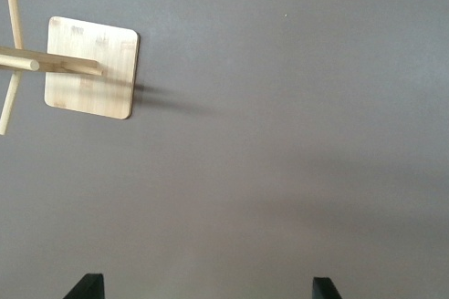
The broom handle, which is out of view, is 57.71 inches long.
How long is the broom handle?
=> The broom handle is 57.71 inches long.
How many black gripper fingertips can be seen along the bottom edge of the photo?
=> Two
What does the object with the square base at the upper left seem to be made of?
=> Light-coloured wood
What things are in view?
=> A wooden stand with pegs, two black gripper tips and a plain grey surface
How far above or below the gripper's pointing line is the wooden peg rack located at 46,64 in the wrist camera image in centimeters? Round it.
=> 17 cm up
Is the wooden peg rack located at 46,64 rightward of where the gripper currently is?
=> no
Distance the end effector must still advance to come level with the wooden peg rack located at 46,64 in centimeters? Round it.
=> around 31 cm
